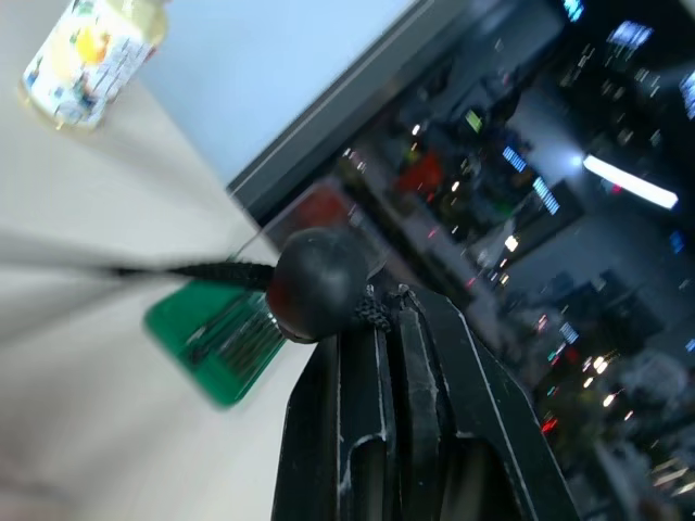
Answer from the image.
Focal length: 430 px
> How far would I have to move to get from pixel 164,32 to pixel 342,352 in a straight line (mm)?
389 mm.
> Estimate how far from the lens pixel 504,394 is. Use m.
0.063 m.
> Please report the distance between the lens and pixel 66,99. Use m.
0.359 m.
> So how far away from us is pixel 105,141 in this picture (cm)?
42.5 cm.
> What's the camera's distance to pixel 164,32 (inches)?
14.2 in.
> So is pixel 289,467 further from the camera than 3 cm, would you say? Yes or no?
Yes.
